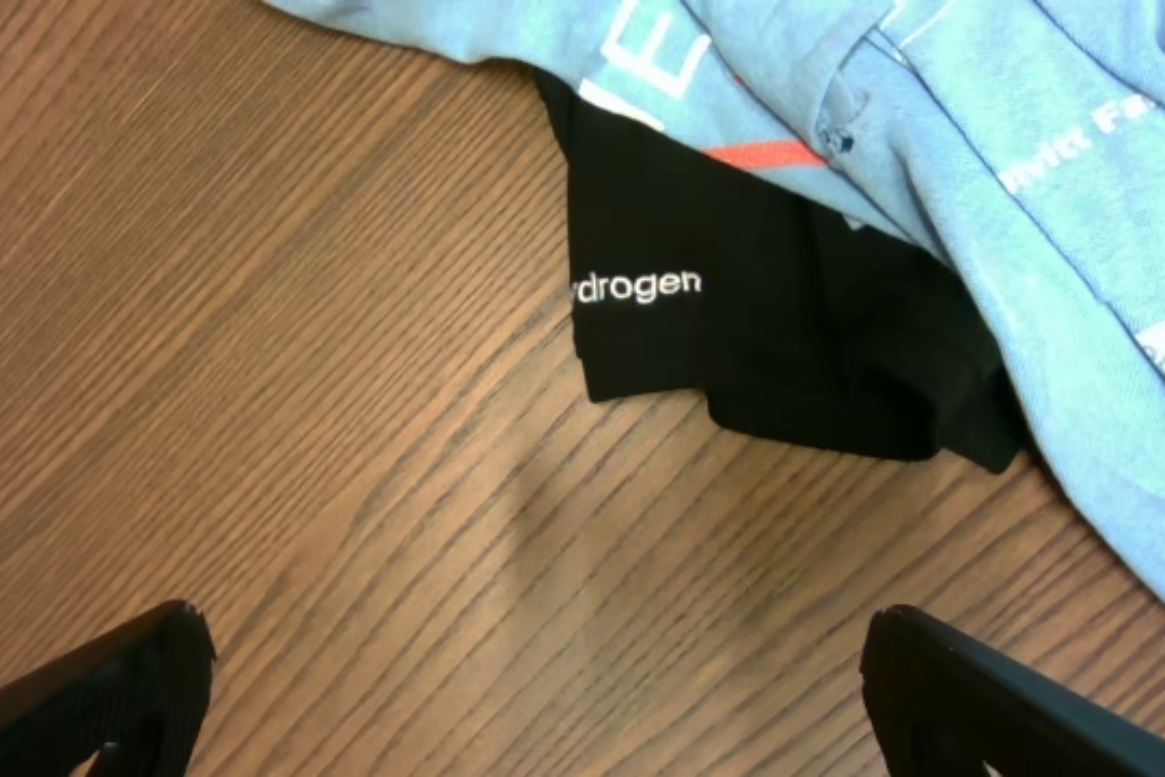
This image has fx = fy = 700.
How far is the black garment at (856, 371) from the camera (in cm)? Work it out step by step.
Actual size ≈ 14.7 cm
Opposite edges: (571, 237), (1016, 447)
Size in the image = √((1016 − 571)² + (447 − 237)²) = 492 px
Distance = focal length × actual size ÷ size in the image = 700 × 14.7 ÷ 492 = 20.9 cm
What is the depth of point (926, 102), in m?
0.191
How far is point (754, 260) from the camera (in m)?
0.215
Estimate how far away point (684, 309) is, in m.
0.217
